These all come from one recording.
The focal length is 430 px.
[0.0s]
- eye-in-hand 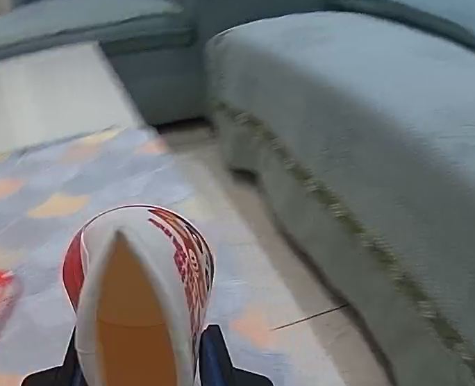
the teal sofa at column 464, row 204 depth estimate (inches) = 17.5
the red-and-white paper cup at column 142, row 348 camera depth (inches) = 3.5
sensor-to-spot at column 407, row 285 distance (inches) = 22.3
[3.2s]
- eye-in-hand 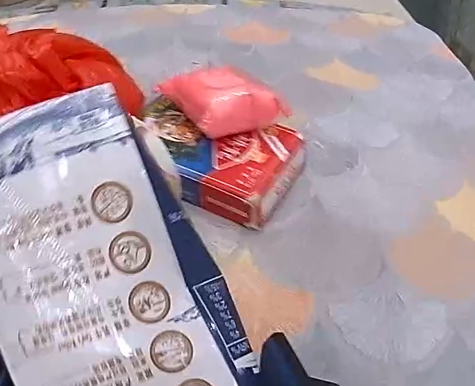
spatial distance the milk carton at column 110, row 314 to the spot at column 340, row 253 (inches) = 4.7
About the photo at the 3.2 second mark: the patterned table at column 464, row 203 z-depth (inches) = 8.5
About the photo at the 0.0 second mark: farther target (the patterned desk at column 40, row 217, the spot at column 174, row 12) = spot at column 174, row 12
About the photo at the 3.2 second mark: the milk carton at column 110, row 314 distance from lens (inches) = 3.7
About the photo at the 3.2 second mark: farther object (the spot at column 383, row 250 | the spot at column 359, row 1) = spot at column 359, row 1
